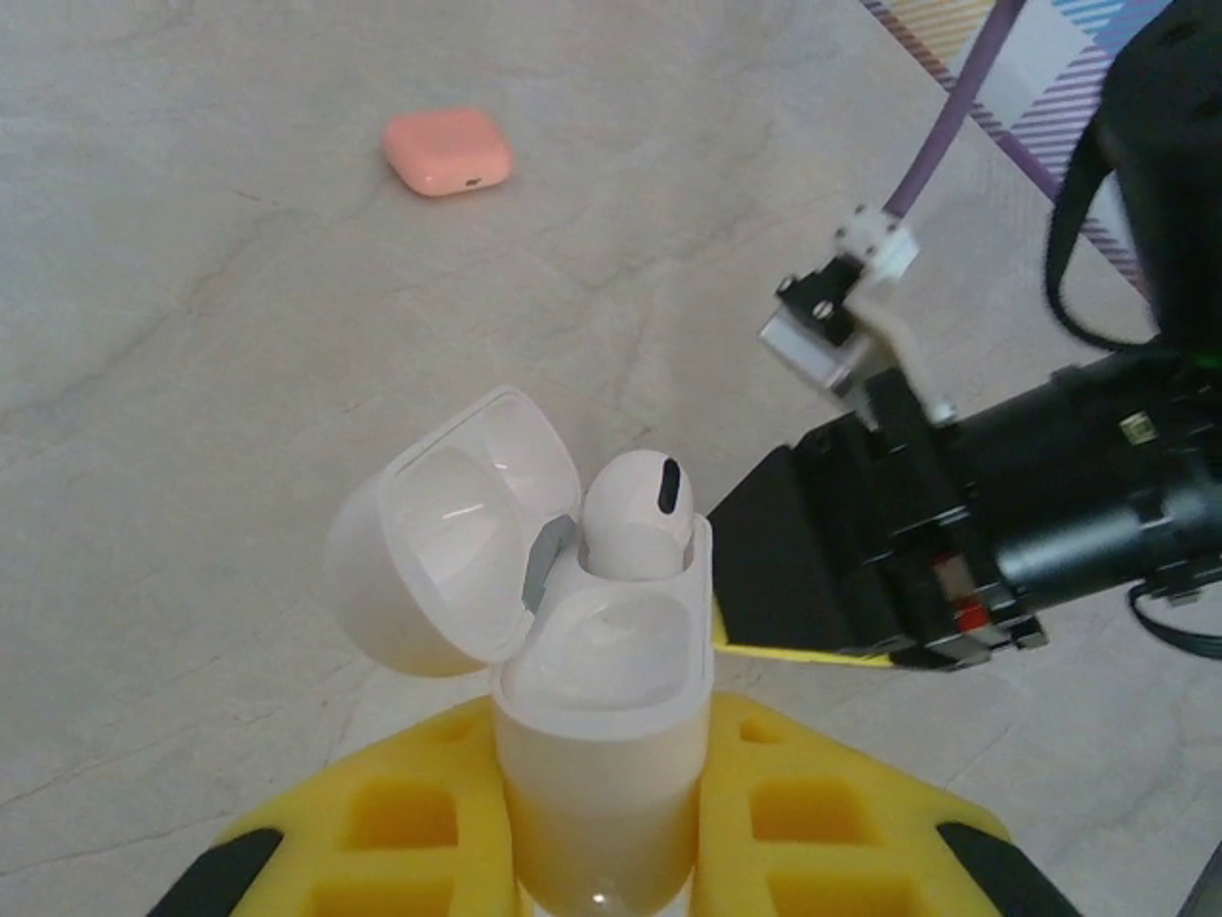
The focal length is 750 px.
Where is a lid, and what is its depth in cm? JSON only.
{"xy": [396, 602], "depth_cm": 6.2}
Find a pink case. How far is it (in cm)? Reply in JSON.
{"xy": [447, 151], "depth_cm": 35.3}
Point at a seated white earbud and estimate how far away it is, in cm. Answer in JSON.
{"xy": [638, 514], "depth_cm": 9.1}
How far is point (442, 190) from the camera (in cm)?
35.4
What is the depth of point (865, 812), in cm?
6.3
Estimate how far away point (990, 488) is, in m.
0.189
